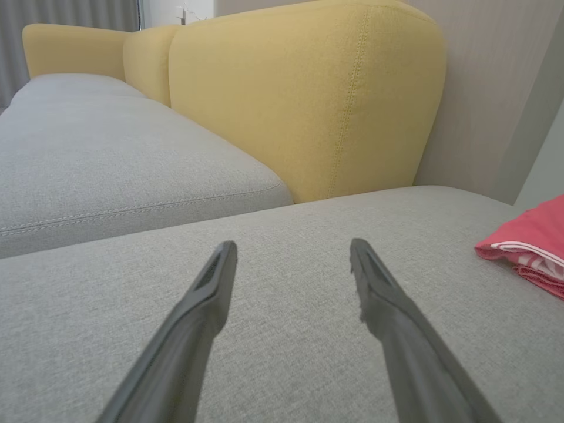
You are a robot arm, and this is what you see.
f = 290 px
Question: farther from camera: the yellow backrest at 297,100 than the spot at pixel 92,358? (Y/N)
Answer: Y

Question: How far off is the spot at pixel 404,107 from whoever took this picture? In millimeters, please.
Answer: 560 mm

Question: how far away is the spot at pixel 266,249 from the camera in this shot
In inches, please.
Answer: 10.4 in

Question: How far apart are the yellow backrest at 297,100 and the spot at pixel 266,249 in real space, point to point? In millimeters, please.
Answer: 420 mm

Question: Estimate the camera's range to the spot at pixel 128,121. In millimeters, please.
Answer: 741 mm

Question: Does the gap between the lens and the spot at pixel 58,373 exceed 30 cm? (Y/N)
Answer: N

